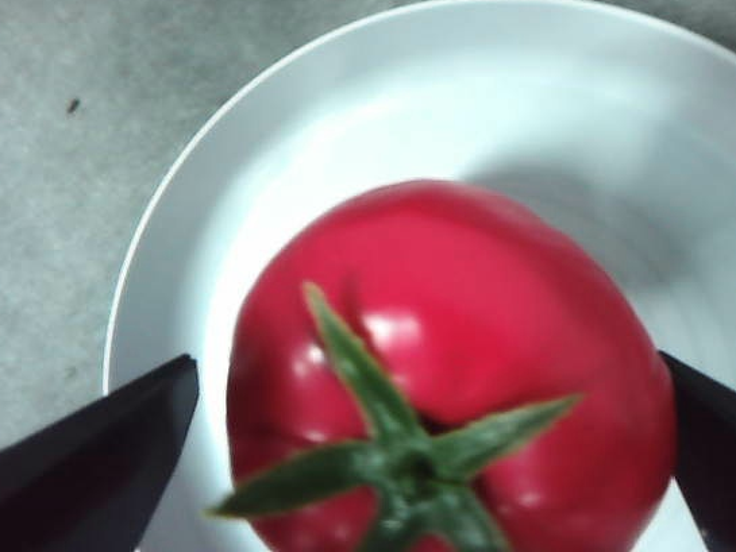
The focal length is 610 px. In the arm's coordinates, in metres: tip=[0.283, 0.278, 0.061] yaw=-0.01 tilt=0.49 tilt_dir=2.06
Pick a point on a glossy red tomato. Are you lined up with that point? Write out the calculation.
Glossy red tomato: pixel (451, 348)
Going straight down, the gripper lands at: (426, 372)
Error right in the image: about 0.012 m
Error up in the image: about 0.010 m
Image right, in the arm's axes = (cos(yaw), sin(yaw)) = (cos(-0.01), sin(-0.01)) = (1.000, -0.010)
Image up, in the arm's axes = (-sin(yaw), cos(yaw)) = (0.010, 1.000)
Move = error right * image right + error up * image up = 0.012 * (1.000, -0.010) + 0.010 * (0.010, 1.000) = (0.012, 0.010) m
Goal = tip + move = (0.283, 0.278) + (0.012, 0.010) = (0.295, 0.288) m
Length of the move = sqrt(0.012^2 + 0.010^2) = 0.016 m
Lined up (within 0.02 m)? 0.016 < 0.02, so yes
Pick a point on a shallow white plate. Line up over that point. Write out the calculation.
Shallow white plate: pixel (315, 132)
Going straight down, the gripper lands at: (426, 372)
Error right in the image: about -0.035 m
Error up in the image: about 0.054 m
Image right, in the arm's axes = (cos(yaw), sin(yaw)) = (cos(-0.01), sin(-0.01)) = (1.000, -0.010)
Image up, in the arm's axes = (-sin(yaw), cos(yaw)) = (0.010, 1.000)
Move = error right * image right + error up * image up = -0.035 * (1.000, -0.010) + 0.054 * (0.010, 1.000) = (-0.034, 0.054) m
Goal = tip + move = (0.283, 0.278) + (-0.034, 0.054) = (0.249, 0.332) m
Length of the move = sqrt((-0.034)^2 + 0.054^2) = 0.064 m
Lined up already (within 0.02 m)? 0.064 >= 0.02, so no
